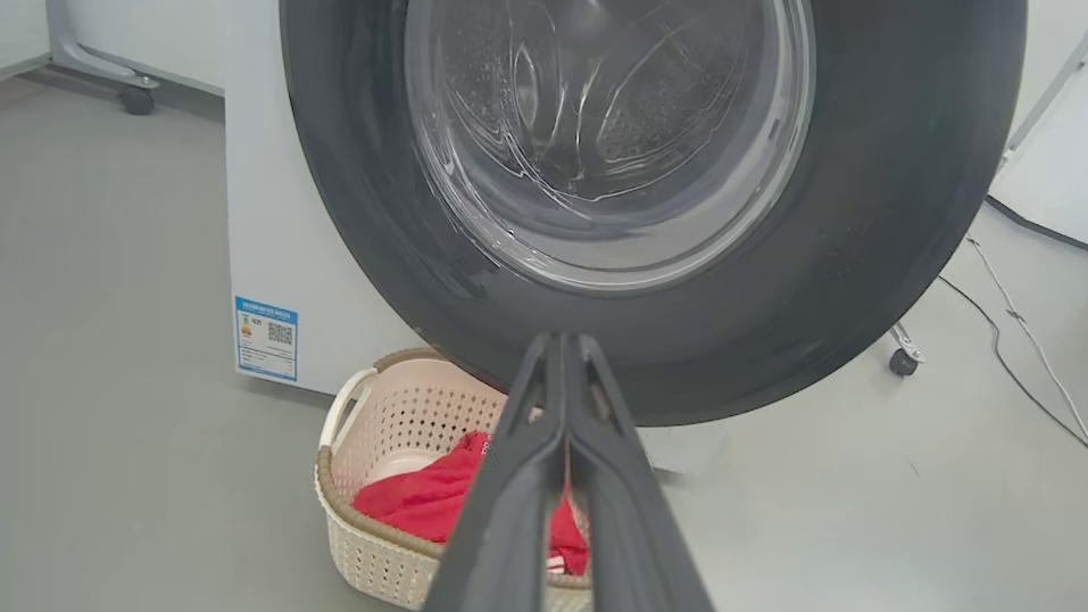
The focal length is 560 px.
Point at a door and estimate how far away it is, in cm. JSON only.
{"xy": [897, 197], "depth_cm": 30.9}
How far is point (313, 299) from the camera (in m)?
0.56
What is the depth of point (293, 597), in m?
0.45
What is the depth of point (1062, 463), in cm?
110.2
